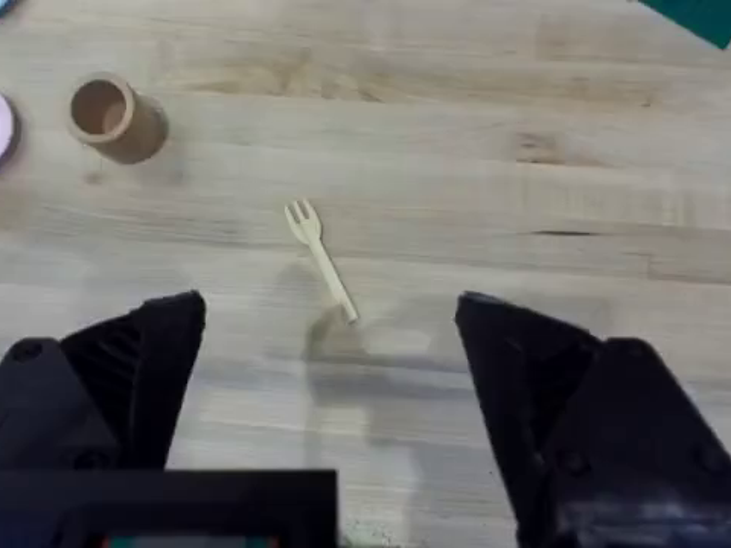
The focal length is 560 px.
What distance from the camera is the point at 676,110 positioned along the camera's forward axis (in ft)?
1.58

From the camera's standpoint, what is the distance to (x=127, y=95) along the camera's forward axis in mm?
419

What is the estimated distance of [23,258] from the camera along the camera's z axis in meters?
0.46

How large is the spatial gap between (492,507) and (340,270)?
8.91 inches

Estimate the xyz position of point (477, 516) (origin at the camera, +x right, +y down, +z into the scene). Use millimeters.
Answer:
(88, 194, 454)

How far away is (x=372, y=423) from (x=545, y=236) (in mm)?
211

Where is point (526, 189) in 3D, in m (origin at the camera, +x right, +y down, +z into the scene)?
(0.134, -0.071, 0.476)

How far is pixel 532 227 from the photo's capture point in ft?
1.55

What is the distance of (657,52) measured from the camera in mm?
487

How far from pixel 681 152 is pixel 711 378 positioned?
186 millimetres

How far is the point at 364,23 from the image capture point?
1.593 ft

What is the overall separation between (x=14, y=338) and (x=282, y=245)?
9.61 inches

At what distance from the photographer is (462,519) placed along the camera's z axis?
0.45 m

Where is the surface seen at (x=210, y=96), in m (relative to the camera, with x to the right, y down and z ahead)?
(-0.136, -0.156, 0.478)

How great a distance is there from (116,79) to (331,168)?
0.603 feet

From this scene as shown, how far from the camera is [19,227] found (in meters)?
0.47

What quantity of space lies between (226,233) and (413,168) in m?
0.17

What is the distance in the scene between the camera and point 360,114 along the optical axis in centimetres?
47.8
